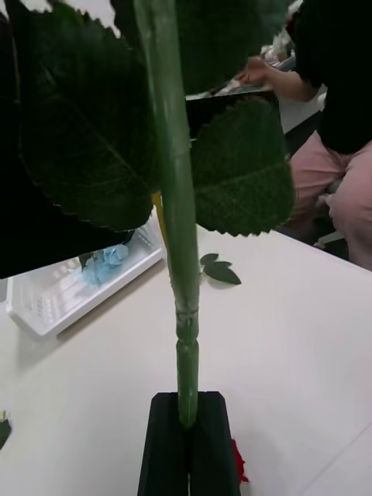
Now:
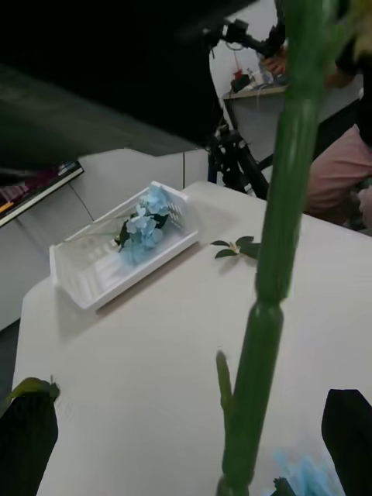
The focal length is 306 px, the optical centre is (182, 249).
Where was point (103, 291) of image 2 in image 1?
[65, 313]
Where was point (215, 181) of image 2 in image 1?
hidden
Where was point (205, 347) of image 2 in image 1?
[163, 379]
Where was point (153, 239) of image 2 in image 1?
[117, 256]
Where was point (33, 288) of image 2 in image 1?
out of view
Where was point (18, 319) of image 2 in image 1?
out of view
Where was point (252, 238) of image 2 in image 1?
[216, 255]
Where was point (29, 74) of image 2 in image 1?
moved
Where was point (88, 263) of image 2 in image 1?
[52, 282]
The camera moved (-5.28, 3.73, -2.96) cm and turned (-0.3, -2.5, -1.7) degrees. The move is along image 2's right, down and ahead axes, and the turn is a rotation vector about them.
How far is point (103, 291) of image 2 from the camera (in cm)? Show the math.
Match in image 1: (65, 313)
Lens distortion: small
With the camera's turn undone = (65, 313) rotated by (0.3, 2.5, 1.7) degrees = (78, 307)
Disparity in x = 78 - 103 = -25 px
Pixels from centre = 78 - 182 = -104 px
Depth = (focal length * move right - pixels from centre * move ahead) / disparity = (306 * (-5.28) - (-104) * (-2.96)) / (-25) = (-1615.68 - 307.84) / (-25) = -1923.52 / (-25) = 76.9 cm
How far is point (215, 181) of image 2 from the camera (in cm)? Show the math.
Match in image 1: hidden, so can't triangulate
Estimated depth ~ 121.6 cm
